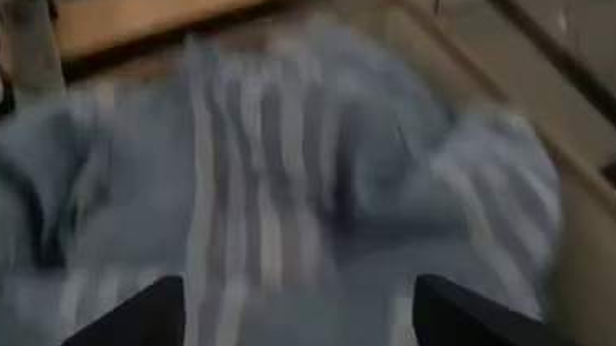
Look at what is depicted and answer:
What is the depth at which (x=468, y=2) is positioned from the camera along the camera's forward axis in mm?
1641

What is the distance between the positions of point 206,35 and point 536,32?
4.107 ft

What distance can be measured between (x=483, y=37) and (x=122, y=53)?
1.235 meters

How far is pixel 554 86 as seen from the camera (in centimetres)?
143.5

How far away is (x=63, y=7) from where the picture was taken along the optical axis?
57.7 centimetres

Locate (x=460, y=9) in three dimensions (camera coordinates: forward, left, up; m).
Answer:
(1.629, -0.437, 0.475)

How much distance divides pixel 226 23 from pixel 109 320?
536 millimetres

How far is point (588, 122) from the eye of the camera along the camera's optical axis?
4.467 ft

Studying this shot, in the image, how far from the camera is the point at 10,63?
49.8cm

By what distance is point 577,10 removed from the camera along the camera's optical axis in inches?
63.77

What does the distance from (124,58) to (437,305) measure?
525 millimetres

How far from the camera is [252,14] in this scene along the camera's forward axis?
583 millimetres

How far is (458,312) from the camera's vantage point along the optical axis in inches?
3.46

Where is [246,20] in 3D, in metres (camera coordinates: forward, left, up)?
(0.586, 0.069, 0.165)

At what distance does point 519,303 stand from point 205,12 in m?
0.437

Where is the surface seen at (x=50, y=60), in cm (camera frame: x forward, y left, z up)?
(50.7, 25.5, 11.2)

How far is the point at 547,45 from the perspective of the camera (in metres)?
1.531
